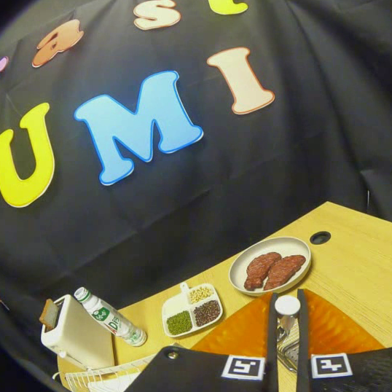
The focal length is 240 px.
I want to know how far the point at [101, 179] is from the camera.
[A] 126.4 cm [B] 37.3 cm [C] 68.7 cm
C
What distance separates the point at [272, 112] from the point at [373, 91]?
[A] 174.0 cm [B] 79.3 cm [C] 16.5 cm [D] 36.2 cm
D
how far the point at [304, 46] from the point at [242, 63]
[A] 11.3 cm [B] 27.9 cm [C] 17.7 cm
B
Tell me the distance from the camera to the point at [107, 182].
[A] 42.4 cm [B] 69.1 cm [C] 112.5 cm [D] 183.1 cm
B
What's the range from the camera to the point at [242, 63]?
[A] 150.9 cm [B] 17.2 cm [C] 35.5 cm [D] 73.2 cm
D
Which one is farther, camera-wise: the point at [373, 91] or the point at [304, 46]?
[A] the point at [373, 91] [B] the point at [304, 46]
B
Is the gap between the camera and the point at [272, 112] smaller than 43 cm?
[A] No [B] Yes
A
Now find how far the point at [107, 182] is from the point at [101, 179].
2.2 cm
